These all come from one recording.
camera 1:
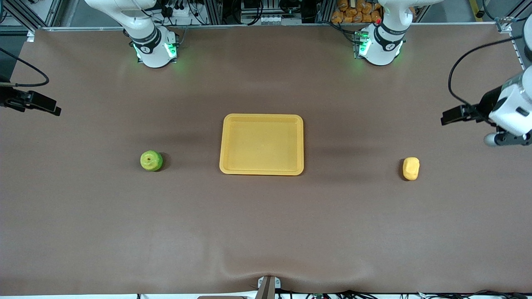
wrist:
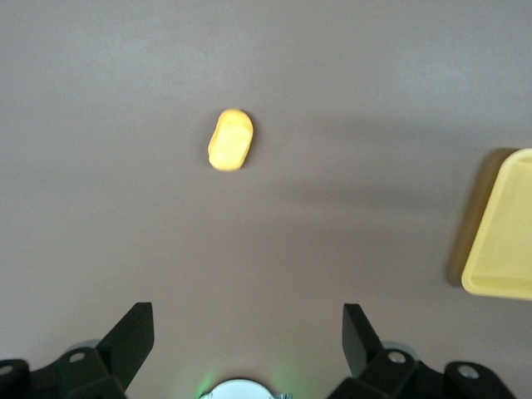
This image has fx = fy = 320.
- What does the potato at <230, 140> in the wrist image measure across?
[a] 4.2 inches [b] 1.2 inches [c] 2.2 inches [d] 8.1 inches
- [c]
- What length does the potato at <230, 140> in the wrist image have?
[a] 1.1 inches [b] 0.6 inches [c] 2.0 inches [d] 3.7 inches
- [d]
